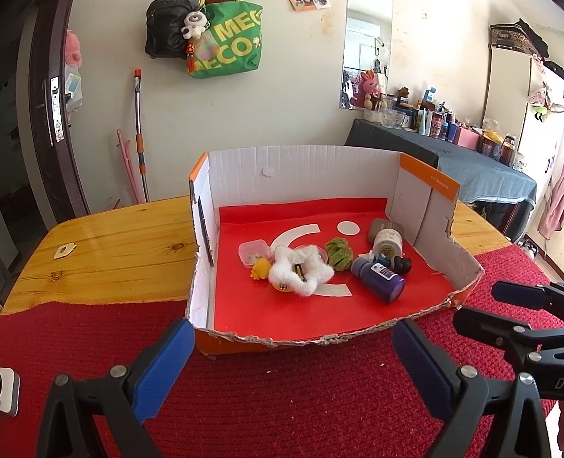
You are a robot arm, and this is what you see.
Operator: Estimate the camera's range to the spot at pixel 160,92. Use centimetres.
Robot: 96.4
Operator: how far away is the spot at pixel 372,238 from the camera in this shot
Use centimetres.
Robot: 29.8
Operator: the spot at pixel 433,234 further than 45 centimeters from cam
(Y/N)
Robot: N
